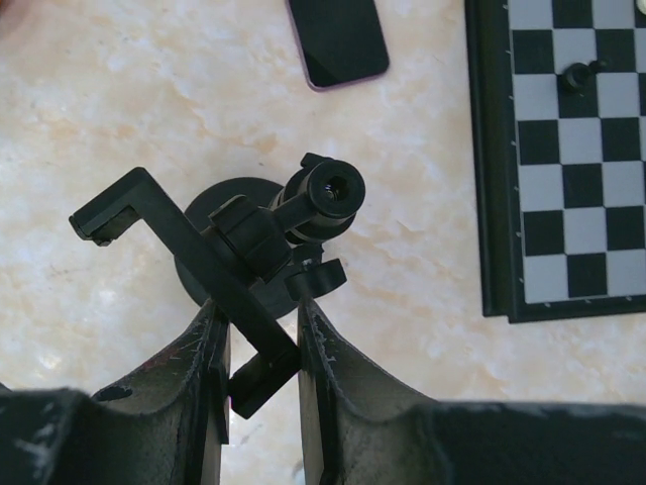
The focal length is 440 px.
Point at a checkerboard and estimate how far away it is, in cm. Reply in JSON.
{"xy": [590, 211], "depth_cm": 34.5}
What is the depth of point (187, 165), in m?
0.349
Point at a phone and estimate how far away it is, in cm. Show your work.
Pixel: (338, 27)
Edge pixels: (299, 46), (380, 26)
Apparent span = sqrt((380 - 299)**2 + (46 - 26)**2) = 83 px
Physical span ~ 6.9 cm
Distance = focal length * physical span / apparent span = 440 * 6.9 / 83 = 36.6 cm
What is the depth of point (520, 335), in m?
0.378
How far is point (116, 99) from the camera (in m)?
0.344
